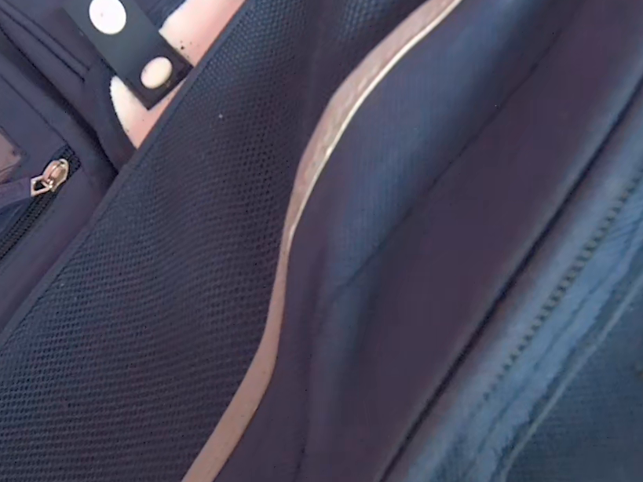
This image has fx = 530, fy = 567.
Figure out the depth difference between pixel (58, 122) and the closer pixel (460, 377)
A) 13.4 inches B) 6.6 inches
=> B
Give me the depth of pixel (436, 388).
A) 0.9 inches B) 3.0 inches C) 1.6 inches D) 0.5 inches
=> B
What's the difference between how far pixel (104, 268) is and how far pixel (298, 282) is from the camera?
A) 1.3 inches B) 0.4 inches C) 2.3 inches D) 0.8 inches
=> C
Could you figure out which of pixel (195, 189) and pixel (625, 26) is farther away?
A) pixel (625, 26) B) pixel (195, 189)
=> B
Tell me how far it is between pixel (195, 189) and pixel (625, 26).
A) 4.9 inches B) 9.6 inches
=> A
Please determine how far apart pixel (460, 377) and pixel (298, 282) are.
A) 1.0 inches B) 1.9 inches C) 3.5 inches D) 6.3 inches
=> B
